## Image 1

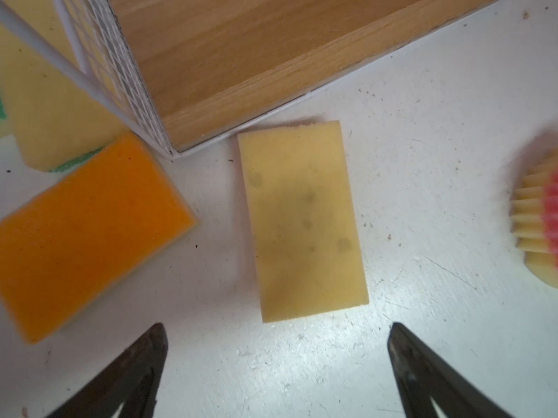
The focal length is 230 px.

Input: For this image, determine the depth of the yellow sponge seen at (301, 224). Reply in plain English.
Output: The camera is 0.156 m from the yellow sponge seen at (301, 224).
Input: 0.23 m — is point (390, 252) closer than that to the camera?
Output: Yes
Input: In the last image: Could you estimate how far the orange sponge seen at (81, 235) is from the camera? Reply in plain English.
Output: 0.145 m from the camera.
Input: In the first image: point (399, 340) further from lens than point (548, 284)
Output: No
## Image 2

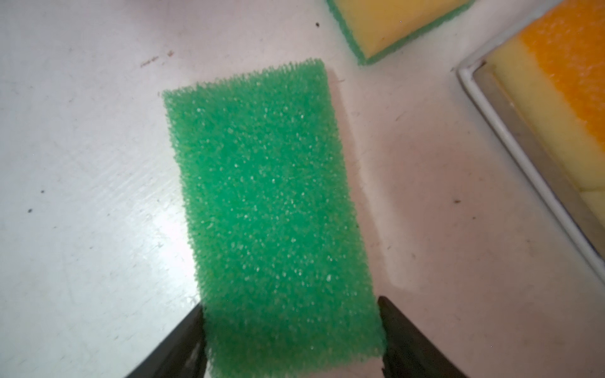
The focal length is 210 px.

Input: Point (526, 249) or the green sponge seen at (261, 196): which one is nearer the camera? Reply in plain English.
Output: The nearer one is the green sponge seen at (261, 196).
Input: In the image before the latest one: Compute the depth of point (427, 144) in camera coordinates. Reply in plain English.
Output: 0.184 m, roughly.
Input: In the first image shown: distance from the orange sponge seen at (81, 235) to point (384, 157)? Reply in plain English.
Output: I'd say 0.215 m.
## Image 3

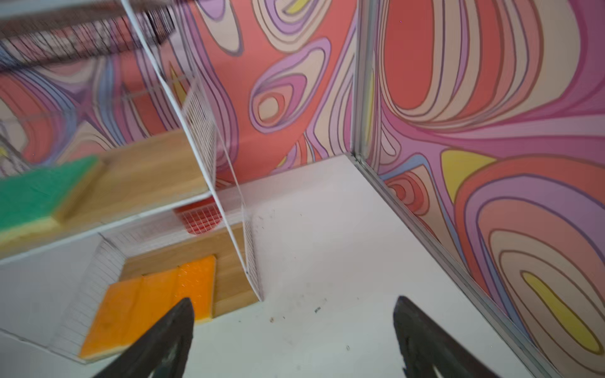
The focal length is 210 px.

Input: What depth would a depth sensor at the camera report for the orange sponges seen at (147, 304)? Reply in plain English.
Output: Close to 0.377 m.
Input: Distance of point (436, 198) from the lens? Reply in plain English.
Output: About 0.435 m from the camera.
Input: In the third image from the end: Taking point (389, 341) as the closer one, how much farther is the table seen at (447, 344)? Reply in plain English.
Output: Looks like 0.079 m.
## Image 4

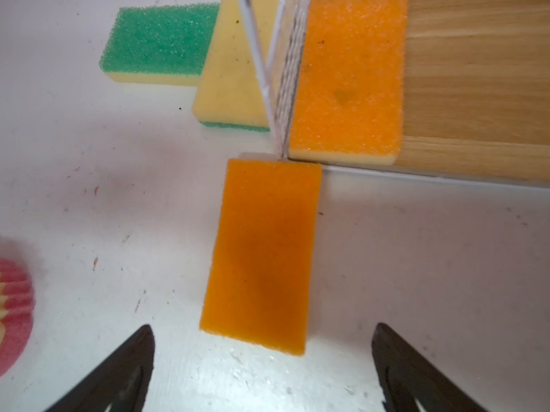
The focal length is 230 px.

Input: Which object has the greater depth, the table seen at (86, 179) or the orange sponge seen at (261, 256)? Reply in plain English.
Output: The table, I'd say.
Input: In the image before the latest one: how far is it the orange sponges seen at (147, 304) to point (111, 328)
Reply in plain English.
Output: Somewhere around 0.059 m.
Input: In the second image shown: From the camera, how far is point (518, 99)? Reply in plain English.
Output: Its depth is about 0.094 m.
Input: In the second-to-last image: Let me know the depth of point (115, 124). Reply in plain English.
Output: Somewhere near 0.520 m.
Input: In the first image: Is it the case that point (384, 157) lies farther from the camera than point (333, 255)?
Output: Yes
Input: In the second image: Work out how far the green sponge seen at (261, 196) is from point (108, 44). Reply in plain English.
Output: Around 0.112 m.
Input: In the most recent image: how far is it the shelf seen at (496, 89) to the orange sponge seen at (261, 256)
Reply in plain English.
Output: About 0.187 m, straight-line.
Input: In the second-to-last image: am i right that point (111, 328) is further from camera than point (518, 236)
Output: Yes
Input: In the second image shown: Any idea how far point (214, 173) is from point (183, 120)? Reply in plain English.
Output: Estimated: 0.024 m.
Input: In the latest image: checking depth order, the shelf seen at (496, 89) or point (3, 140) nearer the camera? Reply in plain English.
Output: That's the shelf seen at (496, 89).
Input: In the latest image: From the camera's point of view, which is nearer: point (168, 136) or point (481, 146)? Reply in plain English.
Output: Point (481, 146) is closer.
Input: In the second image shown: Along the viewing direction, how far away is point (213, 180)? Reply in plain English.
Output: Roughly 0.083 m.
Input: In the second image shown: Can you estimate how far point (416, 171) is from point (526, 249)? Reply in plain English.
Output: About 0.064 m, straight-line.
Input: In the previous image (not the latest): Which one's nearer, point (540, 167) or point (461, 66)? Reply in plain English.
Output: Point (540, 167) is nearer.
